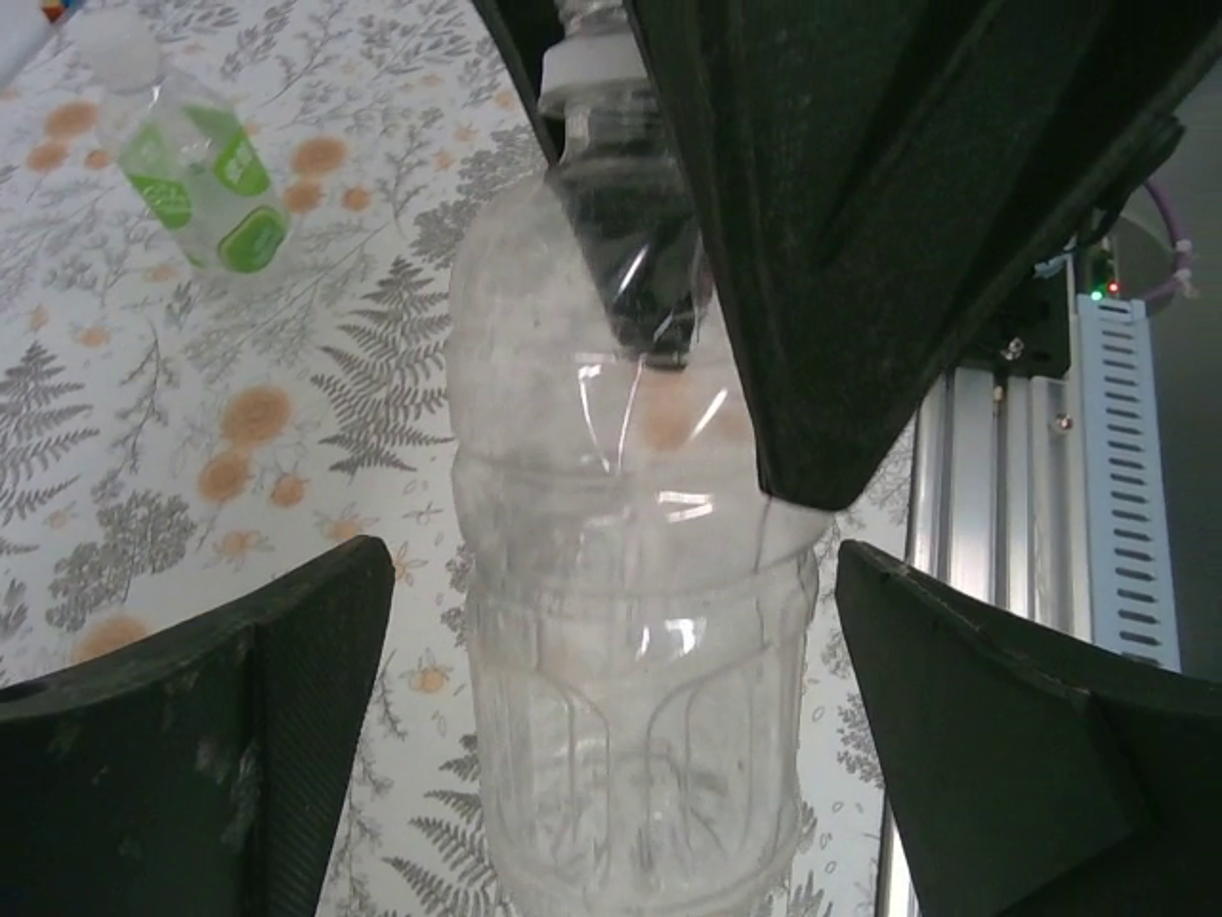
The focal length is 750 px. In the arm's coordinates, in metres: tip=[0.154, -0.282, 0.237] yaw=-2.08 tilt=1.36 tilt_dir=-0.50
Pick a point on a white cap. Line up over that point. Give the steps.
White cap: at (583, 62)
Spot straight below the gripper: (635, 729)
Gap right in the image ≈ -0.001 m
Gap up in the image ≈ 0.062 m
Image right, in the arm's axes = (cos(yaw), sin(yaw)) = (cos(-2.08), sin(-2.08)) = (-0.487, -0.873)
Image up, in the arm's axes = (-sin(yaw), cos(yaw)) = (0.873, -0.487)
Move = gap right * image right + gap up * image up = -0.001 * (-0.487, -0.873) + 0.062 * (0.873, -0.487) = (0.055, -0.029) m
Target = tip + move = (0.154, -0.282) + (0.055, -0.029) = (0.209, -0.311) m
Length of the move = sqrt(0.055^2 + (-0.029)^2) = 0.062 m
Lined up already (within 0.02 m)? 0.062 >= 0.02, so no
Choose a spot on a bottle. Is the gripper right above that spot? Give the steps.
Bottle: at (176, 138)
Spot straight below the gripper: (635, 729)
Gap right in the image ≈ -0.236 m
Gap up in the image ≈ 0.276 m
Image right, in the arm's axes = (cos(yaw), sin(yaw)) = (cos(-2.08), sin(-2.08)) = (-0.487, -0.873)
Image up, in the arm's axes = (-sin(yaw), cos(yaw)) = (0.873, -0.487)
Move = gap right * image right + gap up * image up = -0.236 * (-0.487, -0.873) + 0.276 * (0.873, -0.487) = (0.356, 0.072) m
Target = tip + move = (0.154, -0.282) + (0.356, 0.072) = (0.510, -0.210) m
Length of the move = sqrt(0.356^2 + 0.072^2) = 0.363 m
Lined up (within 0.02 m)? 0.363 >= 0.02, so no
